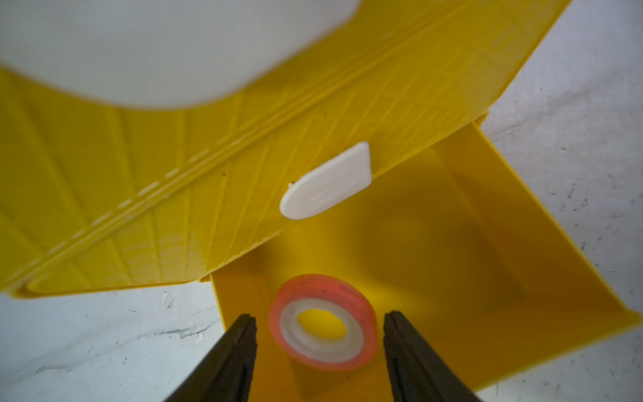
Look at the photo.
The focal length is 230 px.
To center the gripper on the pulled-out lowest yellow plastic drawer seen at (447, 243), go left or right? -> Right.
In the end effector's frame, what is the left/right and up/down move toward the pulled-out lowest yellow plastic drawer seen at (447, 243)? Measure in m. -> Right: 0.099 m, then down: 0.020 m.
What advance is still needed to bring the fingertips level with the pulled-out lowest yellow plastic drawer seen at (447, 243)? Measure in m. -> Approximately 0.078 m.
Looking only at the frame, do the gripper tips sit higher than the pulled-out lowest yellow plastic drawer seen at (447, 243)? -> No.
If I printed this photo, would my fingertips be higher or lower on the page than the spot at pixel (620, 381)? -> Higher.
